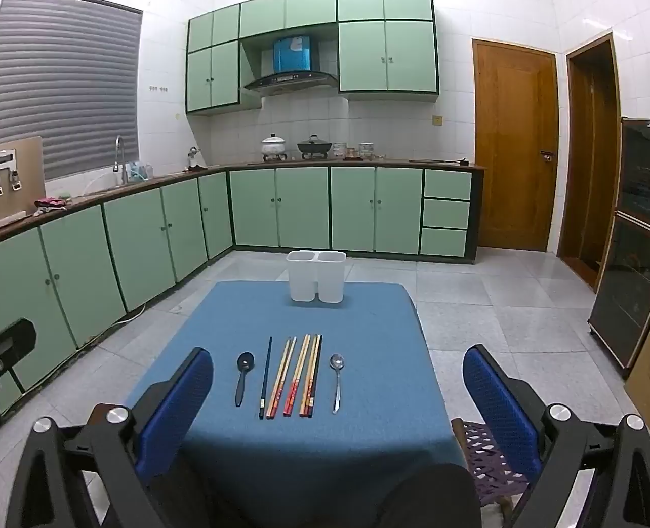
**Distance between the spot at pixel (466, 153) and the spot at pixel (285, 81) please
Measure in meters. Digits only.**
1.72

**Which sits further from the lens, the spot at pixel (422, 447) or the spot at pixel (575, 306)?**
spot at pixel (575, 306)

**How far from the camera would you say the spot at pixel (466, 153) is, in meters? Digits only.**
2.50

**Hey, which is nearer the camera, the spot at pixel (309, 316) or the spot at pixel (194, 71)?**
spot at pixel (309, 316)

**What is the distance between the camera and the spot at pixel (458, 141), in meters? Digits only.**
2.48

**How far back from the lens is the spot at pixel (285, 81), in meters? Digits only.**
2.25

